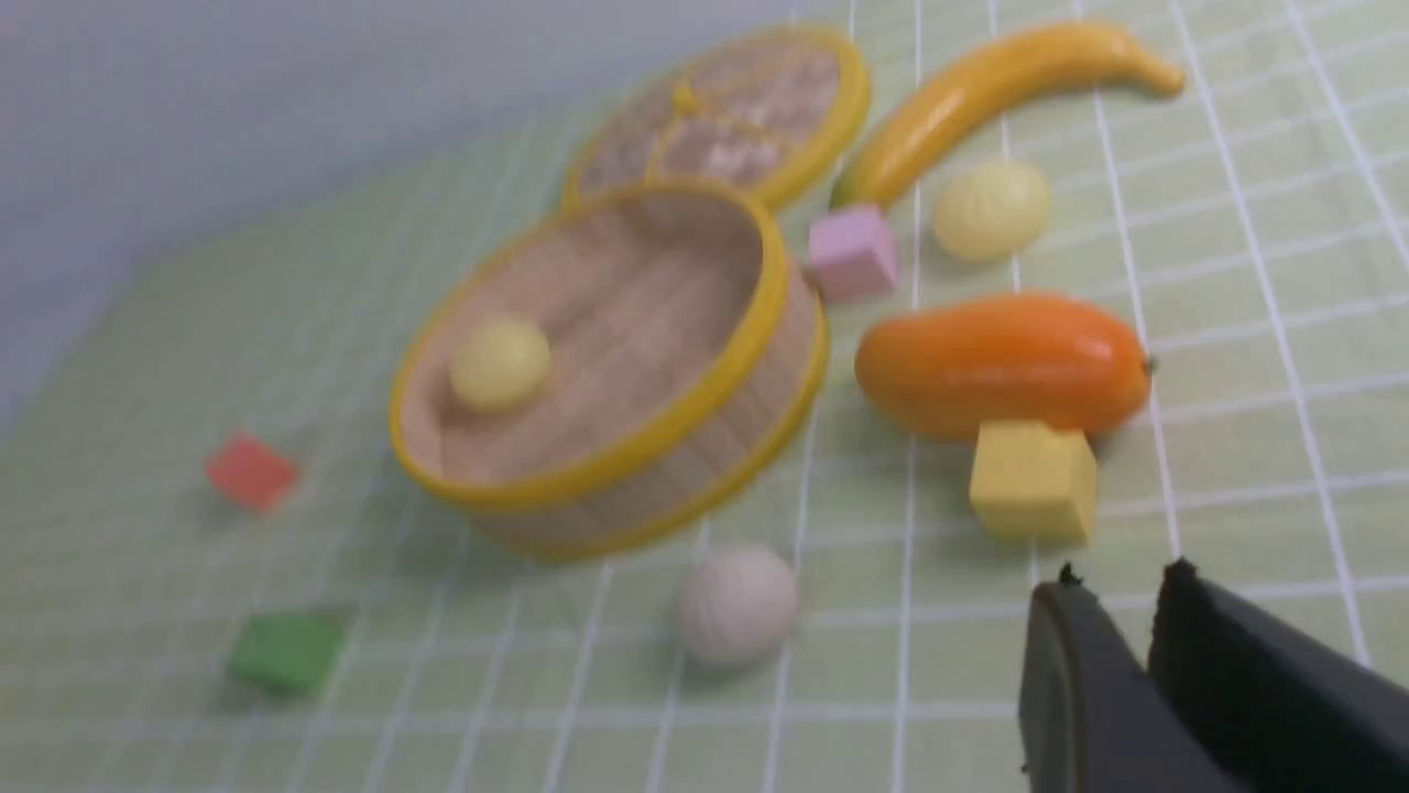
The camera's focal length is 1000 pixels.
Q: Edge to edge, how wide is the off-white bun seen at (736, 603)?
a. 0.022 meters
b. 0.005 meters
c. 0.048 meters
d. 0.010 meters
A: c.
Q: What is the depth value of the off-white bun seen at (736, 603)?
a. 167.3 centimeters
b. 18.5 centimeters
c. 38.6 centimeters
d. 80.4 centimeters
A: c.
